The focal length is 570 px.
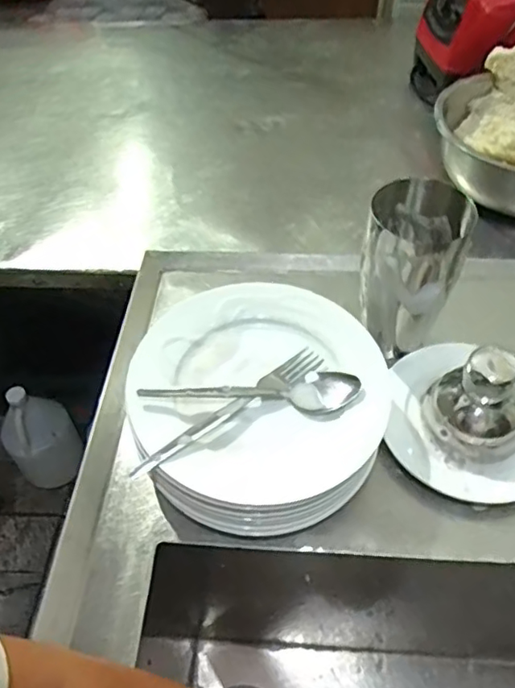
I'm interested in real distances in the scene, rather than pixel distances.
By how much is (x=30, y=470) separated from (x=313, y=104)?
1.038 m

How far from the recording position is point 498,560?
1.430 ft

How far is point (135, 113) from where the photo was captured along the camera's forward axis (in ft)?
3.389

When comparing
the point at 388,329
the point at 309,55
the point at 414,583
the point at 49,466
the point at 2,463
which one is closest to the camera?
the point at 388,329

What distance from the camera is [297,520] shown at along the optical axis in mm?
421

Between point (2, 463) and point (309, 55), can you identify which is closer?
point (309, 55)

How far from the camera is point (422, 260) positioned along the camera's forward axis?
0.448 metres

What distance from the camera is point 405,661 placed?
66.5 centimetres

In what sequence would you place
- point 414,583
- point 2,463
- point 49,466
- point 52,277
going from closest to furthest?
point 414,583 → point 52,277 → point 49,466 → point 2,463

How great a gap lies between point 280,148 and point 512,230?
37.6 centimetres

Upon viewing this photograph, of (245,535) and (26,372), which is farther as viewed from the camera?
(26,372)

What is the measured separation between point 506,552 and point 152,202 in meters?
0.672

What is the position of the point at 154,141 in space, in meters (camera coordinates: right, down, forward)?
(-0.164, -0.324, 0.911)

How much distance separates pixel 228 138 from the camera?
904 millimetres

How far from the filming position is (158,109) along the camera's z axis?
100.8 centimetres

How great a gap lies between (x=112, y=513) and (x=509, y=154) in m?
0.685

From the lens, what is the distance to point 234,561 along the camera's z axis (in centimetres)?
64.3

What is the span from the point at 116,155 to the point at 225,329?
21.60 inches

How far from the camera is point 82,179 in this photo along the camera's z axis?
895 mm

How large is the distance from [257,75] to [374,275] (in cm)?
78.3

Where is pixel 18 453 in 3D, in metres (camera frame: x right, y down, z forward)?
(-0.554, 0.254, 1.323)

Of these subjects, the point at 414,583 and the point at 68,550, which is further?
the point at 414,583

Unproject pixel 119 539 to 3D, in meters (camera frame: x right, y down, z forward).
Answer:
(-0.108, 0.152, 0.448)
